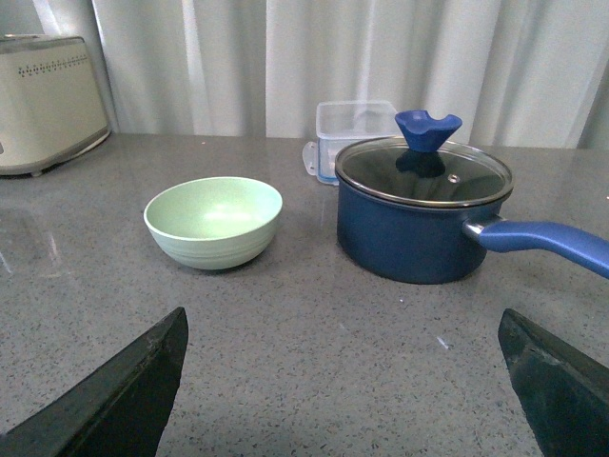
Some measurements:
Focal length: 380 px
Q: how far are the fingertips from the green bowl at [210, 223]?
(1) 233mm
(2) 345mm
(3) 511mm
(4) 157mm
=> (2) 345mm
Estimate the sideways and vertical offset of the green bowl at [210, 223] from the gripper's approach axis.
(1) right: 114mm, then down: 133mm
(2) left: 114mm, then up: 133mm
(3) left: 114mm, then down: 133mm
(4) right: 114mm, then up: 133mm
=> (3) left: 114mm, then down: 133mm
